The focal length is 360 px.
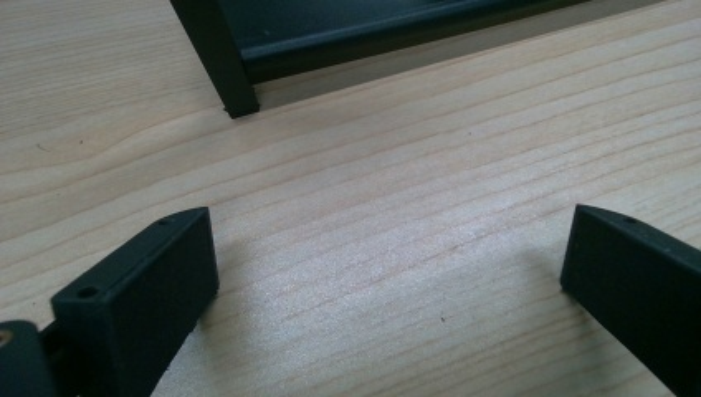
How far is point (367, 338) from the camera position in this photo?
81 millimetres

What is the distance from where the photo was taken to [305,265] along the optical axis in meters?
0.089

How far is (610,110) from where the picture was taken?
111mm

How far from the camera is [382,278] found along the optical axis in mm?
88

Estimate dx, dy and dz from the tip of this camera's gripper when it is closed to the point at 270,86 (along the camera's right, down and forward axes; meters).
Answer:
(-0.036, -0.043, 0.003)

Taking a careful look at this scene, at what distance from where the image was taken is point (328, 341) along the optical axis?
0.081m

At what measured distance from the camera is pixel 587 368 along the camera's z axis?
7.9 cm

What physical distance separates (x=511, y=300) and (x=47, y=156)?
0.133 metres

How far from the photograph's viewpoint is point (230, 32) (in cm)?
8.5

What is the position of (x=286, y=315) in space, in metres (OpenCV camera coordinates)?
(-0.015, 0.027, 0.084)

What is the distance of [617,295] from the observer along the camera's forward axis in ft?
0.224

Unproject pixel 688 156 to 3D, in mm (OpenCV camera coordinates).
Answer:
(99, -12, 103)

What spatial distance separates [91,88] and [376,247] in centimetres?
10.5

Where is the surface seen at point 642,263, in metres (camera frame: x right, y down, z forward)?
(0.052, 0.012, 0.063)

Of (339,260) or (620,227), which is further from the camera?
(339,260)

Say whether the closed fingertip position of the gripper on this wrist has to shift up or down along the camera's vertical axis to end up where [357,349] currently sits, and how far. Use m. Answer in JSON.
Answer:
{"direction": "down", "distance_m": 0.028}

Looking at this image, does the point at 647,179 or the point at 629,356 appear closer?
the point at 629,356

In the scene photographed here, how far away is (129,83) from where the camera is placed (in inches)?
4.58

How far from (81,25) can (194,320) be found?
0.123m

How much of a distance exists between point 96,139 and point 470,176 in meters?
0.110

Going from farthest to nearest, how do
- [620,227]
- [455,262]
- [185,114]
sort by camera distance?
[185,114]
[455,262]
[620,227]

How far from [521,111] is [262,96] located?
81 millimetres

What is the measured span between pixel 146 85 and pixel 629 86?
157 mm

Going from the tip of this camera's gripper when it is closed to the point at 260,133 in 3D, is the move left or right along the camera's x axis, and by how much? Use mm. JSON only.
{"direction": "left", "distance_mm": 37}

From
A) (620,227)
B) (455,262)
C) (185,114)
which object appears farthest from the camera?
(185,114)

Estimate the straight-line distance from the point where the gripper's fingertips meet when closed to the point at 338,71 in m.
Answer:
0.051
